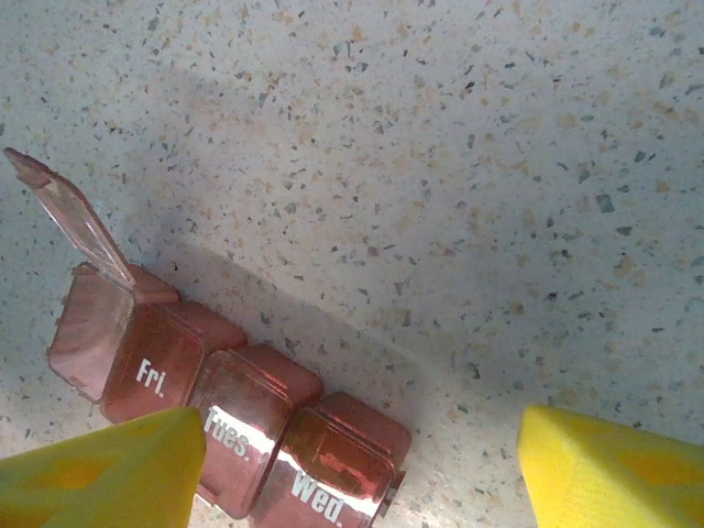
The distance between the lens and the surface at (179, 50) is 14 centimeters.
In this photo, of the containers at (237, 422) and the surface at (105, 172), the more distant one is the surface at (105, 172).
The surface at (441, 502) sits 12 centimeters from the camera.
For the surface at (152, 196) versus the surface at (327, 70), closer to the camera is the surface at (327, 70).
